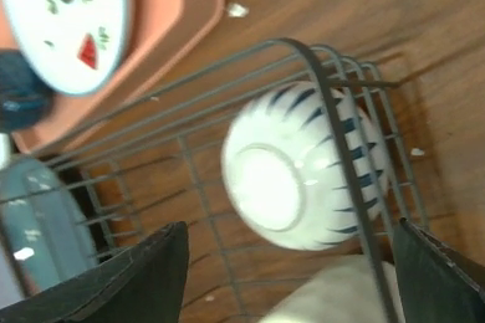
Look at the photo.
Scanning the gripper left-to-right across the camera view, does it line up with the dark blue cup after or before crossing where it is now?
Before.
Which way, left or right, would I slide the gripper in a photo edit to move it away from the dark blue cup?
Right.
